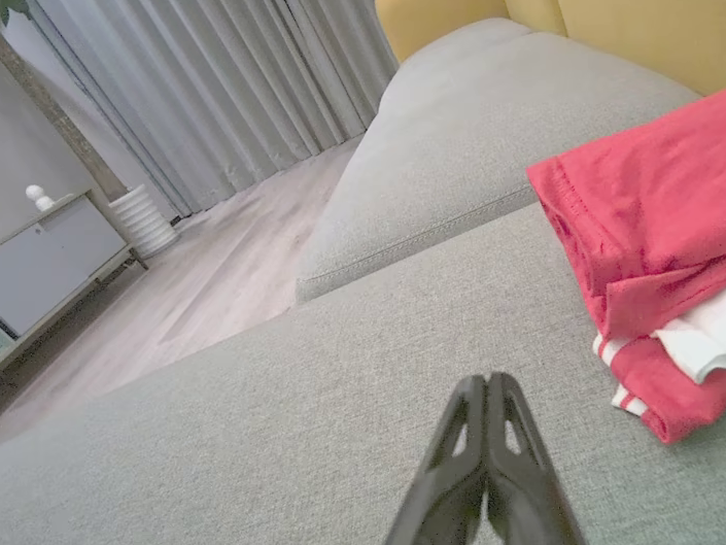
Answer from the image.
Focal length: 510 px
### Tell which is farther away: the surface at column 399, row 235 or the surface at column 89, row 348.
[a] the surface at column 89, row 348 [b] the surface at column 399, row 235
a

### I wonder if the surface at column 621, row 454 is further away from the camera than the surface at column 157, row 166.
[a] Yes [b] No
b

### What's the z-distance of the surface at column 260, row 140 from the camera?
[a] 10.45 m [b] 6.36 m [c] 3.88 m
c

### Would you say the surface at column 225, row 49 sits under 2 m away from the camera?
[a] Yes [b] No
b

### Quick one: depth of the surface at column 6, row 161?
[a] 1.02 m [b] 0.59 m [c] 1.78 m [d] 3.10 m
d

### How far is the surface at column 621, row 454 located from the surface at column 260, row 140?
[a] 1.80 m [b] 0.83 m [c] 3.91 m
c

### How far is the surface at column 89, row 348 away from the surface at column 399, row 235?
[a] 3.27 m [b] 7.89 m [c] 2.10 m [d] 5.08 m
c

